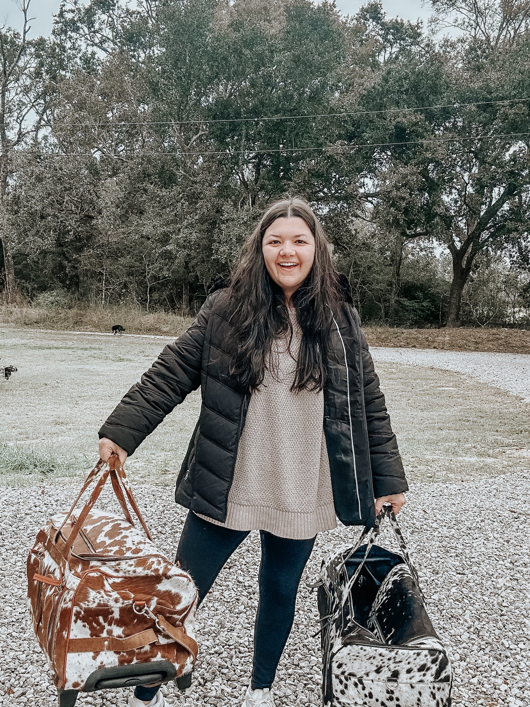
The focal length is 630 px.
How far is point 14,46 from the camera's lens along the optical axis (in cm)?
2689

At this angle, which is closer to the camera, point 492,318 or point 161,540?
point 161,540

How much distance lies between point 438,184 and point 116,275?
484 inches

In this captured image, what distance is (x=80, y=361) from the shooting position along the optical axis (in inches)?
532

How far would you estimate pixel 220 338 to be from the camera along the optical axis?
188cm

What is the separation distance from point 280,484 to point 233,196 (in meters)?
21.4

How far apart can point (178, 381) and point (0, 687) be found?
4.43 ft

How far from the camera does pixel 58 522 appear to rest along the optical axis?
70.2 inches

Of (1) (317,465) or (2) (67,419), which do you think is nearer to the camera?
(1) (317,465)

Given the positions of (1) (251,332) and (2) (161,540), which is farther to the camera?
(2) (161,540)

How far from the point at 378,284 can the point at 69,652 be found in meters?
23.1

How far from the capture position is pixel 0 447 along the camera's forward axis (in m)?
5.88

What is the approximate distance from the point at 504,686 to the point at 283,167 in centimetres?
2128

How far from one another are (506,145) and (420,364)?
9.32 m

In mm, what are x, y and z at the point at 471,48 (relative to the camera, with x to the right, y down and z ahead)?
(7185, -10586, 21750)

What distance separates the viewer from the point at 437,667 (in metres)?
1.71

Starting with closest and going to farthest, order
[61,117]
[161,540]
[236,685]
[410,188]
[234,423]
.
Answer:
[234,423] → [236,685] → [161,540] → [410,188] → [61,117]

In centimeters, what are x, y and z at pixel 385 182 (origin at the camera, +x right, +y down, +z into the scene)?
(394, -559, 2048)

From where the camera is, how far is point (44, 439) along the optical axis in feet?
21.0

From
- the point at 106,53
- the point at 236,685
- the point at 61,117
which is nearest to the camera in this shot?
the point at 236,685

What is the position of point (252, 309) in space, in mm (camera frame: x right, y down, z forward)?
(-36, -130, 1874)

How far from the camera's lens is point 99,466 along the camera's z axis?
1785mm

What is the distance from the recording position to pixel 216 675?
2.38 metres
